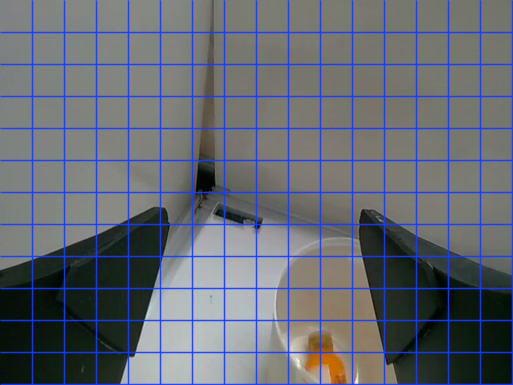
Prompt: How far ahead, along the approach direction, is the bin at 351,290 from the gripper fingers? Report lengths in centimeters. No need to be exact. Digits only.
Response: 12

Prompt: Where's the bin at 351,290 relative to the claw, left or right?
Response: right

